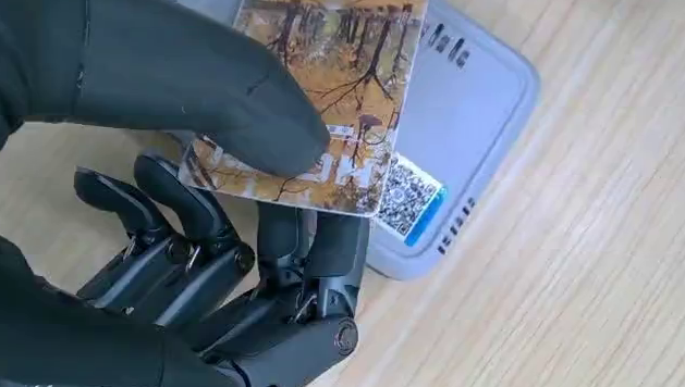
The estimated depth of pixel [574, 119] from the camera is 184 millimetres.
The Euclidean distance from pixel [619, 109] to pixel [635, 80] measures 13 millimetres.
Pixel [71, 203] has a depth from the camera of 158 millimetres.
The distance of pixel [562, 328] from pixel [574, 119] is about 79 millimetres.
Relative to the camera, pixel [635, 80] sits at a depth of 191 millimetres.
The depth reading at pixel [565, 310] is 178 millimetres.
